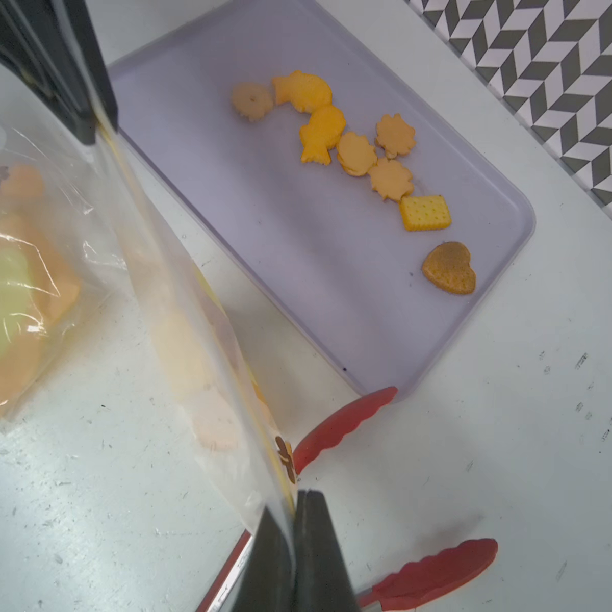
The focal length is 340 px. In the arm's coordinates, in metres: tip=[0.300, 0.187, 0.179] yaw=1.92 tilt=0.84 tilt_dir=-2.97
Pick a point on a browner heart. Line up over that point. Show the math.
Browner heart: at (450, 268)
Going straight down, the gripper lands at: (282, 513)
Offset right in the image ≈ 0.195 m
Offset up in the image ≈ 0.163 m
Image right, in the arm's axes = (cos(yaw), sin(yaw)) = (cos(1.92), sin(1.92)) = (-0.342, 0.940)
Image up, in the arm's axes = (-sin(yaw), cos(yaw)) = (-0.940, -0.342)
Move = offset right × image right + offset up × image up = 0.195 × (-0.342, 0.940) + 0.163 × (-0.940, -0.342) = (-0.220, 0.128) m
Goal = tip + move = (0.300, 0.187) + (-0.220, 0.128) = (0.080, 0.315) m
Distance to move = √((-0.220)² + 0.128²) = 0.255 m
Already lined up (within 0.02 m)? 0.255 ≥ 0.02, so no
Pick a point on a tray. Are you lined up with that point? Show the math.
Tray: at (288, 238)
Going straight down, the gripper lands at: (282, 513)
Offset right in the image ≈ 0.046 m
Offset up in the image ≈ 0.182 m
Image right, in the arm's axes = (cos(yaw), sin(yaw)) = (cos(1.92), sin(1.92)) = (-0.342, 0.940)
Image up, in the arm's axes = (-sin(yaw), cos(yaw)) = (-0.940, -0.342)
Move = offset right × image right + offset up × image up = 0.046 × (-0.342, 0.940) + 0.182 × (-0.940, -0.342) = (-0.187, -0.019) m
Goal = tip + move = (0.300, 0.187) + (-0.187, -0.019) = (0.113, 0.168) m
Distance to move = √((-0.187)² + (-0.019)²) = 0.188 m
Lined up (within 0.02 m)? 0.188 ≥ 0.02, so no
